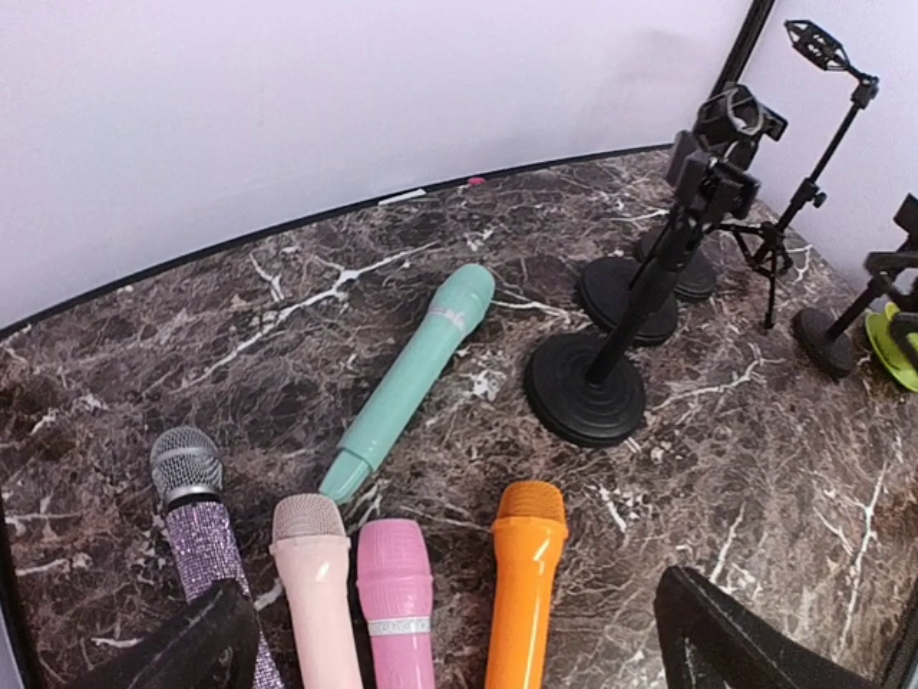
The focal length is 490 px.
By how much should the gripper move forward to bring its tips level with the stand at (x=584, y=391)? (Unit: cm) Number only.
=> 28
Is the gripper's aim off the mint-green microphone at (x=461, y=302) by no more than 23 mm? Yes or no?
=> no
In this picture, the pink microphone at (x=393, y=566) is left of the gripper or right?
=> left
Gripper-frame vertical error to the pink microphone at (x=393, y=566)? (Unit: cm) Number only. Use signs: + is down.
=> +13
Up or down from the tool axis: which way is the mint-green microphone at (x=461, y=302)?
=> down
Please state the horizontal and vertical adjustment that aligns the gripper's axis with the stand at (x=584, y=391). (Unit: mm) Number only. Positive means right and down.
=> [+106, +102]
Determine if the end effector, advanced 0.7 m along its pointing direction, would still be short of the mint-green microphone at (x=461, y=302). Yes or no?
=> no
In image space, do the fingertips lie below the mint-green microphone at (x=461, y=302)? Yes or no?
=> yes
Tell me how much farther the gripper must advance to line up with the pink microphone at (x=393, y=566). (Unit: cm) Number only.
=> 12
